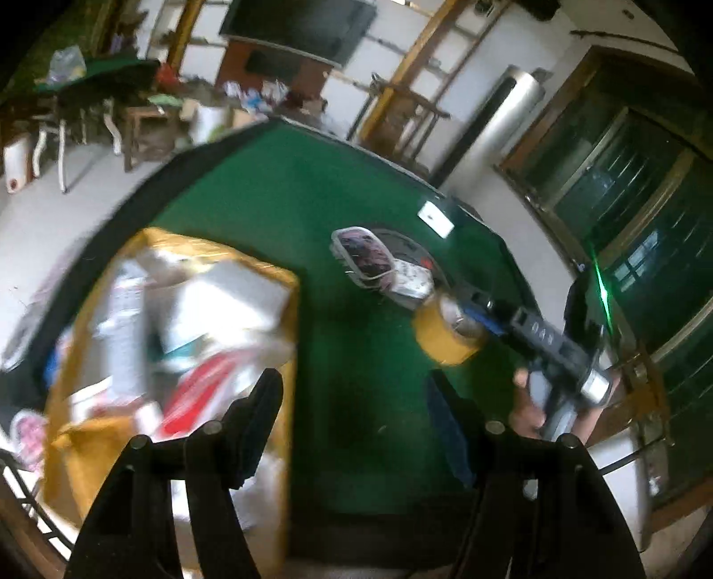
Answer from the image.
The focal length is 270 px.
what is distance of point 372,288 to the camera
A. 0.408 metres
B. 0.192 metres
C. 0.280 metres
A.
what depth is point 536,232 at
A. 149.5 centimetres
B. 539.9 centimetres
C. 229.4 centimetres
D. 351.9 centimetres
A.
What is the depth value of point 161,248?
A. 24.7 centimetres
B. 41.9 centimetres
A.
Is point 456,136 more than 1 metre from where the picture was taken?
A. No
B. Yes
B.
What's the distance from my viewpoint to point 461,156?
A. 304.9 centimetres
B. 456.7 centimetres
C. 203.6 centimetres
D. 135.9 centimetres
C.
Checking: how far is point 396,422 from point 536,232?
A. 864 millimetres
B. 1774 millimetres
B.
